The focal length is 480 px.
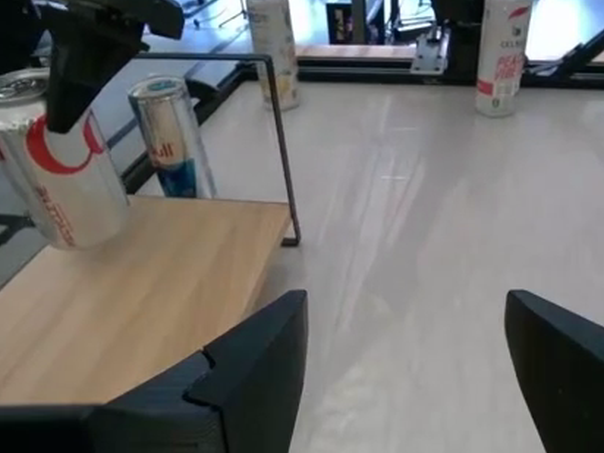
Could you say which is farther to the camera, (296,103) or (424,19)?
(424,19)

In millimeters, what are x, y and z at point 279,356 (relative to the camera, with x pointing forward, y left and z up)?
(83, 4, -22)

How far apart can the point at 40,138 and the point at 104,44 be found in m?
0.076

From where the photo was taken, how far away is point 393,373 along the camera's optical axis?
0.327 metres

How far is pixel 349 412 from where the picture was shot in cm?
30.6

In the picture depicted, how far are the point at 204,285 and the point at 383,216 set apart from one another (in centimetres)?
20.3

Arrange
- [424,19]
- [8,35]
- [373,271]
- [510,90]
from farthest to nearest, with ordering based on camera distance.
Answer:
[424,19] > [510,90] > [373,271] > [8,35]

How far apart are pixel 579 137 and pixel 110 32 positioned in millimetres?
529

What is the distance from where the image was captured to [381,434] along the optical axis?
0.288 m

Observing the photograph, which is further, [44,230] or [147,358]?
[44,230]

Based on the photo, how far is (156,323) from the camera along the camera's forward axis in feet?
1.080

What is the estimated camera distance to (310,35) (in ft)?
9.643

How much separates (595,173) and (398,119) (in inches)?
10.38

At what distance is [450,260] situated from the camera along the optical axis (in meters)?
0.415

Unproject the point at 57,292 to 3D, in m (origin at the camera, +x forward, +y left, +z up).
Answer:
(0.373, 0.178, -0.049)

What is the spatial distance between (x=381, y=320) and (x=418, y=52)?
0.556 meters

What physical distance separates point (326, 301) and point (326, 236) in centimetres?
8.7

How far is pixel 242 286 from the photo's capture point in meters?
0.351

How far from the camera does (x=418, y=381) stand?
31.7 centimetres

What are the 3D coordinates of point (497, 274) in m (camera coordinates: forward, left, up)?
(0.392, -0.169, -0.042)

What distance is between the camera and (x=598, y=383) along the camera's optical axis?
6.5 cm

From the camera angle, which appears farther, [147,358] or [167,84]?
[167,84]

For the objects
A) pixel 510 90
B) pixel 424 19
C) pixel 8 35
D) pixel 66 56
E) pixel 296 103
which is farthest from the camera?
pixel 424 19
